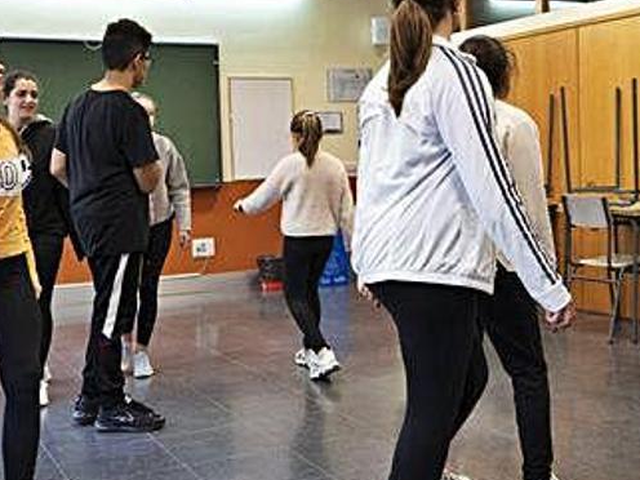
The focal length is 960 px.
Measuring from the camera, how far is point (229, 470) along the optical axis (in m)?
3.49

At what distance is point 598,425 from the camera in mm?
3835

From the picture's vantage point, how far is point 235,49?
28.0 ft

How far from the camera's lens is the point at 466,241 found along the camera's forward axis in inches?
80.7

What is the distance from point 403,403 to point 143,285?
58.9 inches

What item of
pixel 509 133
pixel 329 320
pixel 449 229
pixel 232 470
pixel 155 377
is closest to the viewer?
pixel 449 229

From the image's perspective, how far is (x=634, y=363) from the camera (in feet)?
16.3

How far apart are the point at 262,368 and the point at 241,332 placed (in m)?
1.19

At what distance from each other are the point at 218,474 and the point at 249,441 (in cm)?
40

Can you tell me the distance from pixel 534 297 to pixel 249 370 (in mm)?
3138

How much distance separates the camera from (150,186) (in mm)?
3782

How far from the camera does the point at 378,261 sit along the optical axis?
6.92 feet

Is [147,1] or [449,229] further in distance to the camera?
[147,1]

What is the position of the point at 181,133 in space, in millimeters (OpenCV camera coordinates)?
(-1195, -921, 8333)

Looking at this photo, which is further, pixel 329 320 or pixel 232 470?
pixel 329 320

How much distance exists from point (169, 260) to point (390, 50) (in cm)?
638

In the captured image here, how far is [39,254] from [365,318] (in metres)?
2.91

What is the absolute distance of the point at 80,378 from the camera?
514cm

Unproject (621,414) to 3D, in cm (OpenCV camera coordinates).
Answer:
(127, 74, 398)

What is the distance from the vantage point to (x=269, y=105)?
871 centimetres

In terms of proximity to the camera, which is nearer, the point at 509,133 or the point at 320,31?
the point at 509,133

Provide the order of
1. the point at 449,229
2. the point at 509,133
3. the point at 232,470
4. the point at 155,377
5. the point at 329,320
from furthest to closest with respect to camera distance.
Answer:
the point at 329,320
the point at 155,377
the point at 232,470
the point at 509,133
the point at 449,229

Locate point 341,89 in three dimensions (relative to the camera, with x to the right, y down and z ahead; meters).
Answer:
(0.20, -1.42, 9.00)
